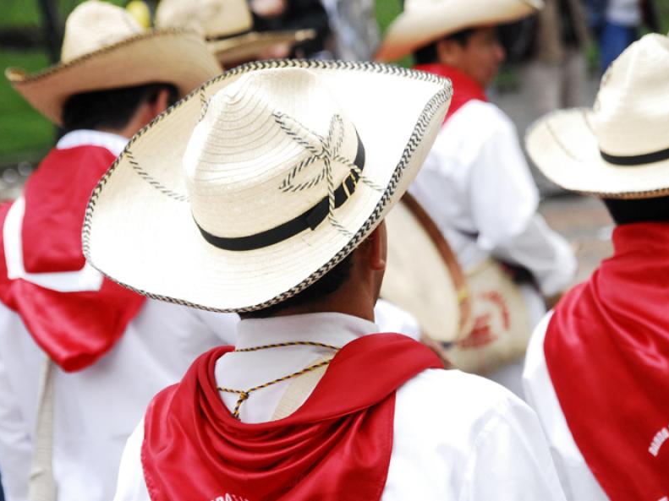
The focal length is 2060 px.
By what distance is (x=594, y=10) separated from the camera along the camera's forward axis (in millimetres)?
17514

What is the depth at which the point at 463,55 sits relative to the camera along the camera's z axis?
845 centimetres

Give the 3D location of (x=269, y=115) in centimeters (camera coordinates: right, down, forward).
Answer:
(-10, -21, 319)

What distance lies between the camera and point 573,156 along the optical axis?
540 cm

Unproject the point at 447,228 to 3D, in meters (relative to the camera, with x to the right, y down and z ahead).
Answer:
(0.43, -0.08, 7.73)

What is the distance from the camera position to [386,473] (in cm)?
302

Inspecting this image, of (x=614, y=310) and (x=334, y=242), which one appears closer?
(x=334, y=242)

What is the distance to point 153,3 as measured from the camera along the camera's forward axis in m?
15.4

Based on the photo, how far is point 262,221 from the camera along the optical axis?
3.21 m

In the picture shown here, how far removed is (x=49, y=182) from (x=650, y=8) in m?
12.0

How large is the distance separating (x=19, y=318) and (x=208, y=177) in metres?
2.12

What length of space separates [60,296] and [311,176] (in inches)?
78.6

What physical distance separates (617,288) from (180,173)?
3.49ft

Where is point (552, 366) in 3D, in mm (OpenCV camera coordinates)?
(493, 262, 4640)

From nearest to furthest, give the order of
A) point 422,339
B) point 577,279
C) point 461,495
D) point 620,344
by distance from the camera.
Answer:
point 461,495, point 620,344, point 422,339, point 577,279

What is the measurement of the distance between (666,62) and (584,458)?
910 millimetres

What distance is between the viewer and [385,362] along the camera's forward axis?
315 cm

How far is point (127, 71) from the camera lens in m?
5.81

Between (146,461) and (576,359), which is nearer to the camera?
(146,461)

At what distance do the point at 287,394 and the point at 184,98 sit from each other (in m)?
1.08

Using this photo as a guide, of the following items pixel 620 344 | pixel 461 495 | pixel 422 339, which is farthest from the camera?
pixel 422 339

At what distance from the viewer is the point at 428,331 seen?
262 inches

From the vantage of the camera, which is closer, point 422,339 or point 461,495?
point 461,495
